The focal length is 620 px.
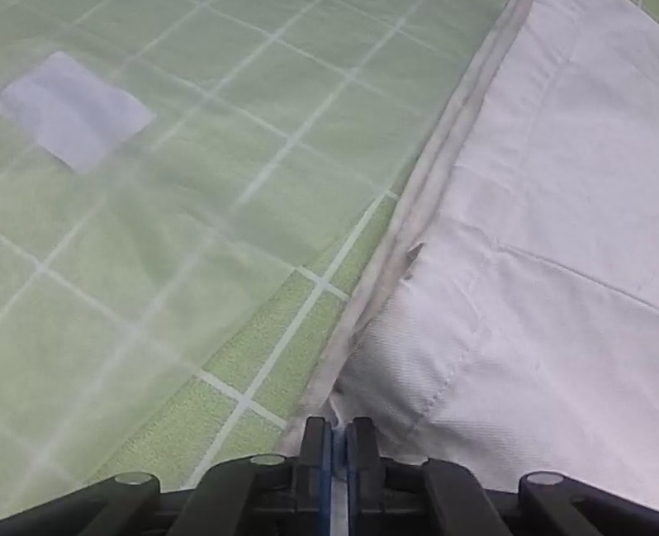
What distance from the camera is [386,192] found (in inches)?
8.76

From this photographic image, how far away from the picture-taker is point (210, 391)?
171 millimetres

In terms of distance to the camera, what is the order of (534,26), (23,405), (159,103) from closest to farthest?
(23,405), (159,103), (534,26)

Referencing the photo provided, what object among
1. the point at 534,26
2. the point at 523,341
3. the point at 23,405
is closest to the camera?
the point at 23,405

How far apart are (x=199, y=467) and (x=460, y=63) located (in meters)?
0.211

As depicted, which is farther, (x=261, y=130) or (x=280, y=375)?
(x=261, y=130)

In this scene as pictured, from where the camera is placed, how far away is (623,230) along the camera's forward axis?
0.229 metres

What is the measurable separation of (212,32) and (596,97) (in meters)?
0.175

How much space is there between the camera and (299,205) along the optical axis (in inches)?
8.30

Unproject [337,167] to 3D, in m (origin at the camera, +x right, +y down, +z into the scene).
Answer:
(0.003, -0.037, 0.223)

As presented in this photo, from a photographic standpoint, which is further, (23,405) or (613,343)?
(613,343)

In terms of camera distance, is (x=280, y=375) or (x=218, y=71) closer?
(x=280, y=375)

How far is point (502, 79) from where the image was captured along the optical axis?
0.800 feet

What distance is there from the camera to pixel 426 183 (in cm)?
22.0

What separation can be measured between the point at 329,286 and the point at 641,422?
0.388ft

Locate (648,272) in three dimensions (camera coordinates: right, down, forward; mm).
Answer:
(127, 1, 222)

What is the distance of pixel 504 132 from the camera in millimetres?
235

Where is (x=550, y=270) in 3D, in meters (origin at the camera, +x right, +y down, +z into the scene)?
(0.080, 0.001, 0.214)

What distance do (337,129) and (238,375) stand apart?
106mm

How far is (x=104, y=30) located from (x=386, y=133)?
128 mm

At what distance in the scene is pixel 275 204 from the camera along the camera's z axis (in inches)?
8.23

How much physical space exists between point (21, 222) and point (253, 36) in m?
0.128

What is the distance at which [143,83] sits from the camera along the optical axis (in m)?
0.226
